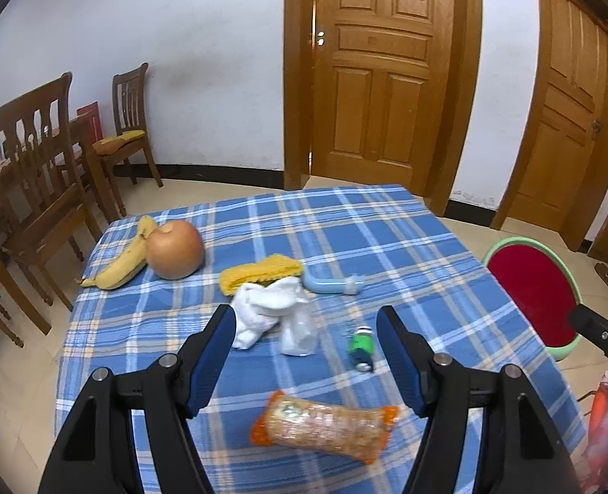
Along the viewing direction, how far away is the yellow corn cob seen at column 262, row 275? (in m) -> 0.243 meters
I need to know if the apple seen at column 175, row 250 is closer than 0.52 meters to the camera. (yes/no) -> yes
